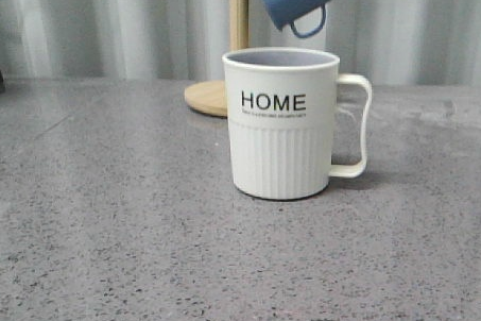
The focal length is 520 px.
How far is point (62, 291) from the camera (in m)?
0.278
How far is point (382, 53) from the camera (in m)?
0.784
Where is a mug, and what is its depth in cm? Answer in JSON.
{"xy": [280, 89], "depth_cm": 34.7}
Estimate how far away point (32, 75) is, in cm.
74.5
